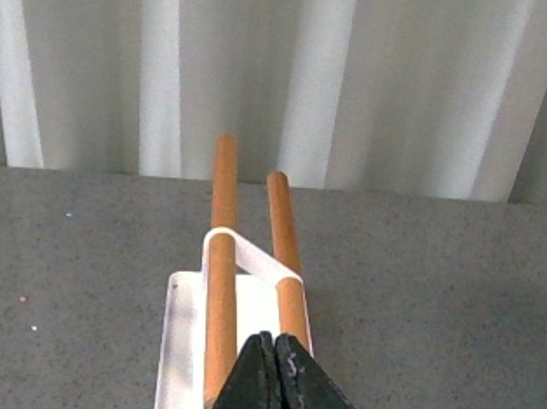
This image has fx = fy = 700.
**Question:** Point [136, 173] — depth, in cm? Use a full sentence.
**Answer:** The range from the camera to point [136, 173] is 74.5cm.

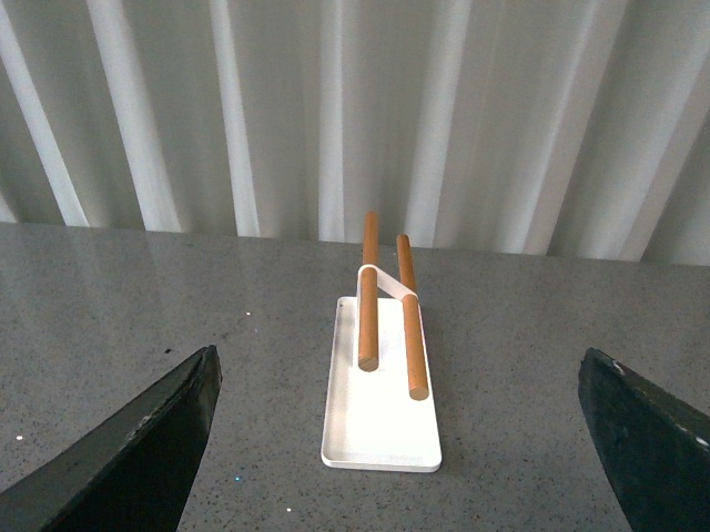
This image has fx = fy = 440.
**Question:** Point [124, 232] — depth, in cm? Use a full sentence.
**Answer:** The range from the camera to point [124, 232] is 76.4cm.

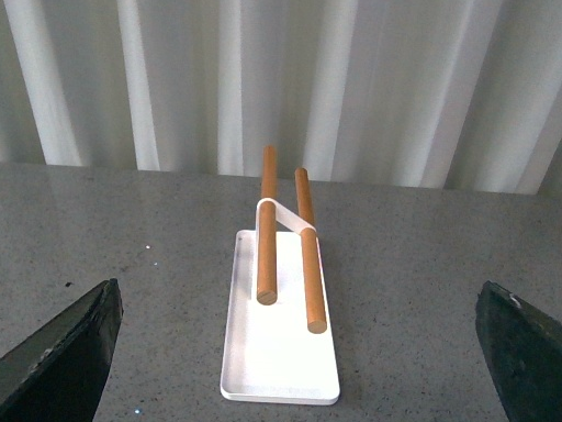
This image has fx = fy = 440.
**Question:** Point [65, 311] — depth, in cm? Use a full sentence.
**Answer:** The range from the camera to point [65, 311] is 8.3cm.

